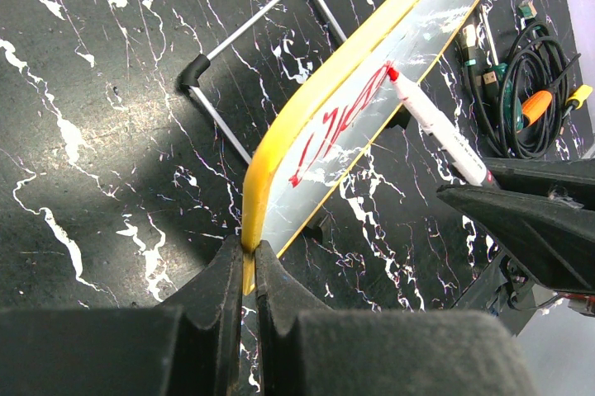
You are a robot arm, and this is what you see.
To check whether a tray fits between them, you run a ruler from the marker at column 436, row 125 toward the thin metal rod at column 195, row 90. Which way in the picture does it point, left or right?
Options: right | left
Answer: left
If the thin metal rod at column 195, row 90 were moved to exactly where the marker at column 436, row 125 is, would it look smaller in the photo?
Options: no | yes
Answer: no
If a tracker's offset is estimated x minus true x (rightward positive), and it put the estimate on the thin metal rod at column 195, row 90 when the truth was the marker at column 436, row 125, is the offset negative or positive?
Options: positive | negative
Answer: negative
